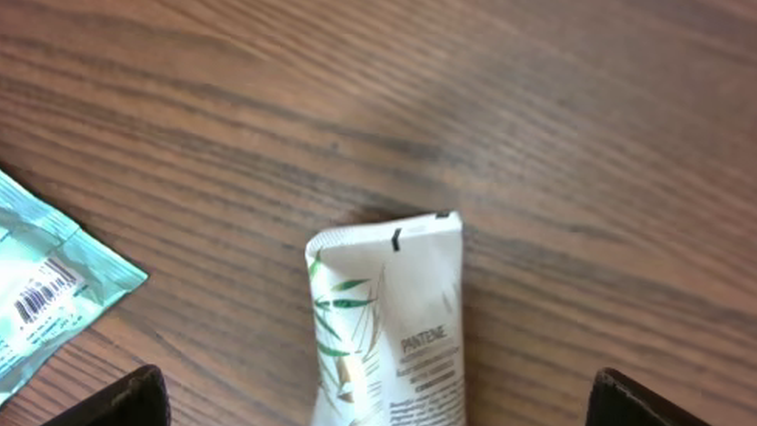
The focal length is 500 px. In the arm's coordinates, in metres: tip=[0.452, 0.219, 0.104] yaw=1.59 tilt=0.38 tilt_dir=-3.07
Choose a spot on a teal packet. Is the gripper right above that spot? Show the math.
Teal packet: pixel (10, 281)
Going straight down, the gripper lands at: (381, 282)
Gap right in the picture ≈ -0.140 m
Gap up in the picture ≈ 0.004 m
Picture right, in the arm's axes = (cos(yaw), sin(yaw)) = (cos(1.59), sin(1.59)) = (-0.019, 1.000)
Picture up, in the arm's axes = (-sin(yaw), cos(yaw)) = (-1.000, -0.019)
Move = gap right * picture right + gap up * picture up = -0.140 * (-0.019, 1.000) + 0.004 * (-1.000, -0.019) = (-0.001, -0.140) m
Goal = tip + move = (0.452, 0.219) + (-0.001, -0.140) = (0.451, 0.079) m
Distance to move = sqrt((-0.001)^2 + (-0.140)^2) = 0.140 m
Lined up (within 0.02 m)? 0.140 >= 0.02, so no
